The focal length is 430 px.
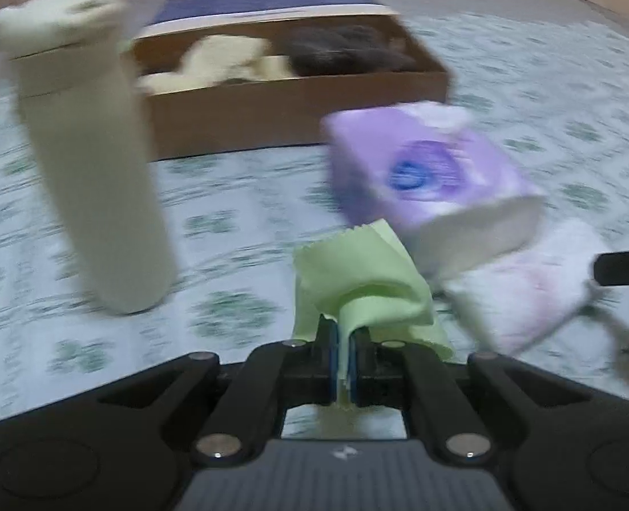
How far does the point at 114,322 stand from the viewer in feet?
0.792

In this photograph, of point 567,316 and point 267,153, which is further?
point 267,153

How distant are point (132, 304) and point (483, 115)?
37.6 cm

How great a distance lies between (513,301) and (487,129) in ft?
0.770

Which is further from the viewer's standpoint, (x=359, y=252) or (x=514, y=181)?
(x=514, y=181)

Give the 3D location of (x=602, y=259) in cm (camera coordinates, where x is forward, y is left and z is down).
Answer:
(19.0, -15.3, 0.5)

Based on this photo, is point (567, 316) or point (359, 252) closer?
point (359, 252)

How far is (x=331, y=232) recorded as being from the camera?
295mm

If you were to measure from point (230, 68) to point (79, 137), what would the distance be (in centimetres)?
25.0

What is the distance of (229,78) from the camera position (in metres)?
0.379

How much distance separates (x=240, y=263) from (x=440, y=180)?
0.448 ft

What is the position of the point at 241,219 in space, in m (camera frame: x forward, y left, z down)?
(0.306, 0.053, -0.026)

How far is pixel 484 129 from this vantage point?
38.5 centimetres

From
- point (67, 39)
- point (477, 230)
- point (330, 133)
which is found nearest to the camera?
point (67, 39)

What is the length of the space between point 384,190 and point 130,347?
17.1 cm

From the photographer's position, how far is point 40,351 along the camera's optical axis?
0.723 feet

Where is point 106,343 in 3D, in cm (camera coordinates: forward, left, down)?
(23.1, 12.5, 5.4)

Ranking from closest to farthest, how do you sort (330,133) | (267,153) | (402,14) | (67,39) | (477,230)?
1. (67,39)
2. (477,230)
3. (330,133)
4. (267,153)
5. (402,14)

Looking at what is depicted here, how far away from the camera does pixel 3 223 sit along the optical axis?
303 mm

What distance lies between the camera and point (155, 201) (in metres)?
0.230

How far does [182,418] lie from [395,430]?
0.448ft

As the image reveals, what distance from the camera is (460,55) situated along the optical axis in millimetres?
536

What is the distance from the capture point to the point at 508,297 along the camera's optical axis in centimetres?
21.8
